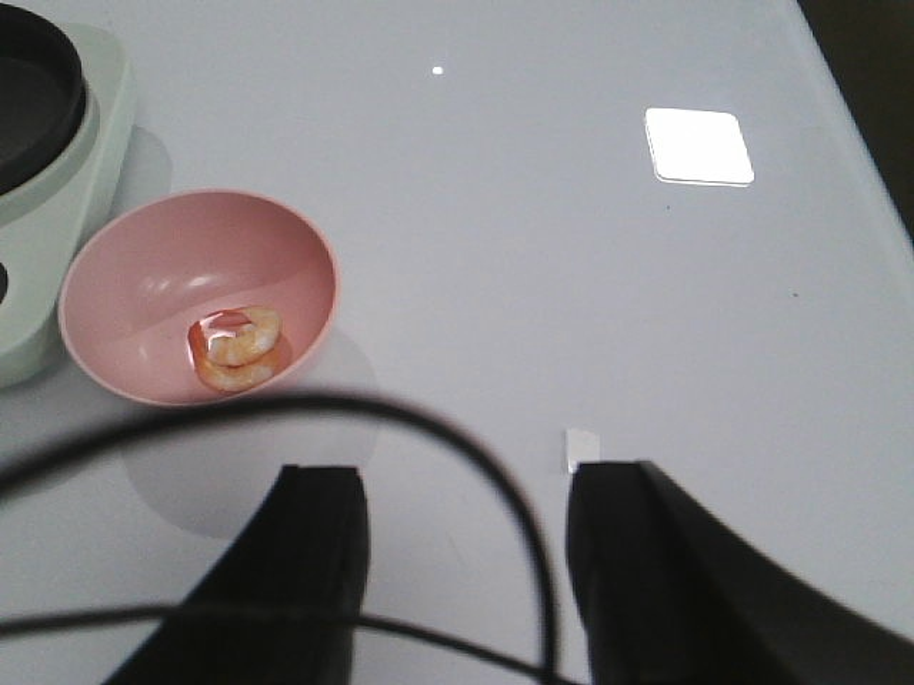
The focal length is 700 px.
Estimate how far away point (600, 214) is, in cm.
49.0
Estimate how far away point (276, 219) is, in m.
0.40
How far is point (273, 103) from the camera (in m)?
0.52
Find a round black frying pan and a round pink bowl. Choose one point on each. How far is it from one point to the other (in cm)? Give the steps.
Round black frying pan: pixel (43, 89), depth ≈ 42.5 cm
Round pink bowl: pixel (194, 253), depth ≈ 40.5 cm
Gap in the image plane ≈ 14.0 cm
Depth gap = 42.5 - 40.5 = 2.0 cm
Distance = √(gap in the image plane² + depth gap²) = √(14.0² + 2.0²) = 14.1 cm
